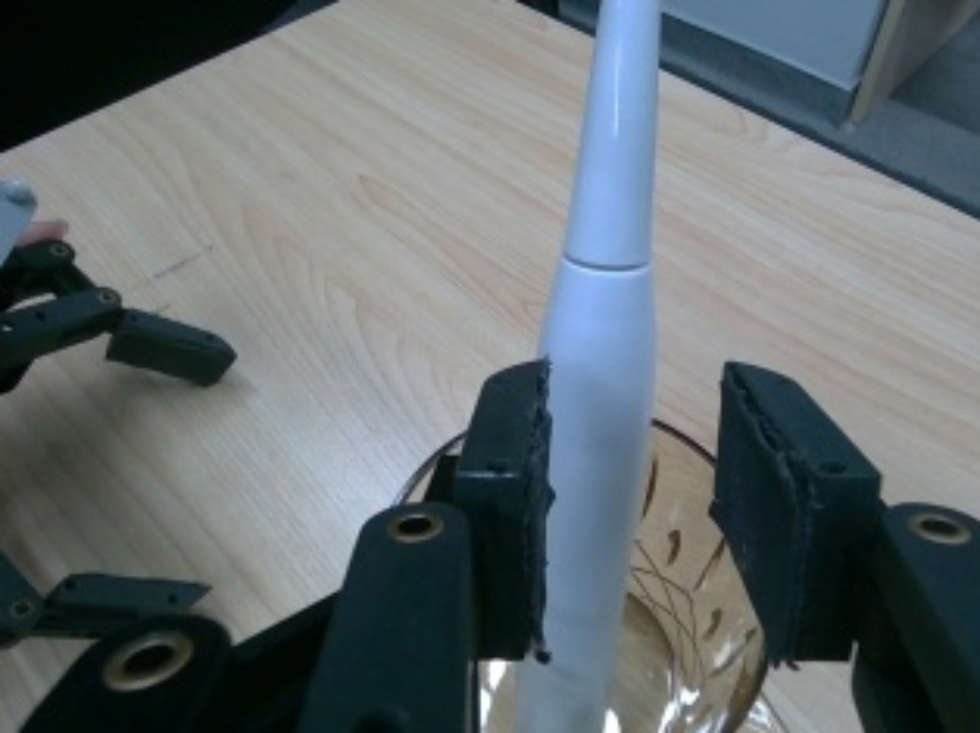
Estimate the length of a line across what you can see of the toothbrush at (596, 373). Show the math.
Actual size: about 1.6 cm
Endpoints: (554, 371), (654, 378)
Size in the image = sqrt((654 - 554)^2 + (378 - 371)^2) = 100 px
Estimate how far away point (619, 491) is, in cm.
11.7
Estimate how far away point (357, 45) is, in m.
0.420
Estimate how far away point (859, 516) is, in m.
0.073
